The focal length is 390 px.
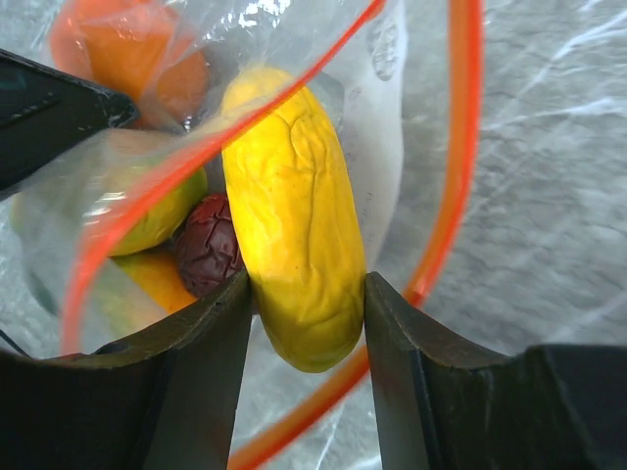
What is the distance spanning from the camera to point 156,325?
3.62 inches

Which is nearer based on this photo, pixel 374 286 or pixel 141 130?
pixel 374 286

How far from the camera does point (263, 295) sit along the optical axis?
5.34 inches

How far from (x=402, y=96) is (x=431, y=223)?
7.3cm

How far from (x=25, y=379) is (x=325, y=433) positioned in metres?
0.228

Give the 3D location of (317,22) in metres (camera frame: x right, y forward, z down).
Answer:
(-0.002, 0.221, -0.122)

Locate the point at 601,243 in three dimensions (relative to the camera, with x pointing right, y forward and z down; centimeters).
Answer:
(13.4, 18.2, 0.5)

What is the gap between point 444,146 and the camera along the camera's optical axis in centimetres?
20.6

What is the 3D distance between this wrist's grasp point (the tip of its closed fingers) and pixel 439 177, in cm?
10.3

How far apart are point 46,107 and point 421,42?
0.186 meters

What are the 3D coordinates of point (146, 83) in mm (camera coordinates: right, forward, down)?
(-94, 206, -80)

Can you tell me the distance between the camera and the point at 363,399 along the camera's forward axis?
8.98 inches

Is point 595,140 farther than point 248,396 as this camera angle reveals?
No

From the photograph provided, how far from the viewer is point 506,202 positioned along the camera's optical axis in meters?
0.196

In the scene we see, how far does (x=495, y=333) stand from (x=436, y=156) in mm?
99

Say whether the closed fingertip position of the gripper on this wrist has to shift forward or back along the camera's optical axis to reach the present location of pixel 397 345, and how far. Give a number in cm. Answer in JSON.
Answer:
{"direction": "back", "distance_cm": 6.8}

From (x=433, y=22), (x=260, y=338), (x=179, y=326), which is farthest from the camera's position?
(x=260, y=338)

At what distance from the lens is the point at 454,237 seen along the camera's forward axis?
206 mm

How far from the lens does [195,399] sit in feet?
0.272

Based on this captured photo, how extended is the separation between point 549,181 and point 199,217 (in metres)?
0.178

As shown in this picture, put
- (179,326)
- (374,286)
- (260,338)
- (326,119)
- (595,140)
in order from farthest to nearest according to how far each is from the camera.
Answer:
(260,338)
(595,140)
(326,119)
(374,286)
(179,326)

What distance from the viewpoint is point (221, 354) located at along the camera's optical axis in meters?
0.103

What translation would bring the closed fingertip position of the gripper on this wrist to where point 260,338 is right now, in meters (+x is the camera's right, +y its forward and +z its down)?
(-0.035, 0.104, 0.051)

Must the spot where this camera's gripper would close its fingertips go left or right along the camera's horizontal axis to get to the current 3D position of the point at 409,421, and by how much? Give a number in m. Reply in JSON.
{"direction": "right", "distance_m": 0.021}

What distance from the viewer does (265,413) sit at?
9.98 inches

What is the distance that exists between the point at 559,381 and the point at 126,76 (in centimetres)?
23.1

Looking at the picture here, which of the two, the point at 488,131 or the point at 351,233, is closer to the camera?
the point at 351,233
